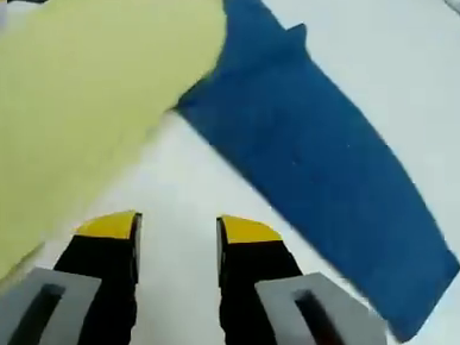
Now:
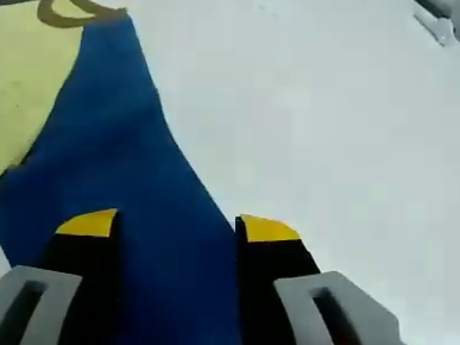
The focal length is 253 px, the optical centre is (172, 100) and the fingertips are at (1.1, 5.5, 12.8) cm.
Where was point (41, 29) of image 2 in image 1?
out of view
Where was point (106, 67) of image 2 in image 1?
[252, 23]
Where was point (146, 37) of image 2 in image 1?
[268, 4]
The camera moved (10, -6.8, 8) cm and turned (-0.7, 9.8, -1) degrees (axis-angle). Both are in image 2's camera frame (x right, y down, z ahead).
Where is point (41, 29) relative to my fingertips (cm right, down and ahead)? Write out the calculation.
In image 1: out of view, so can't triangulate
Estimated depth ≈ 23.8 cm
Right of the camera ≈ -14.2 cm
Down from the camera ≈ -7.6 cm
From the fingertips = (right, down, depth) − fingertips = (-14.2, -7.6, 23.8) − (1.1, 5.5, 12.8) = (-15.3, -13.1, 11.0) cm
Would closing now pinch that exact spot? no
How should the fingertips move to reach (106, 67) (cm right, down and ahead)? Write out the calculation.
In image 1: (252, 23)
Lens distortion: too large to triangulate
Estimated depth ≈ 20.1 cm
Right of the camera ≈ -5.4 cm
Down from the camera ≈ -2.7 cm
From the fingertips = (right, down, depth) − fingertips = (-5.4, -2.7, 20.1) − (1.1, 5.5, 12.8) = (-6.5, -8.2, 7.3) cm
Would closing now pinch that exact spot? no
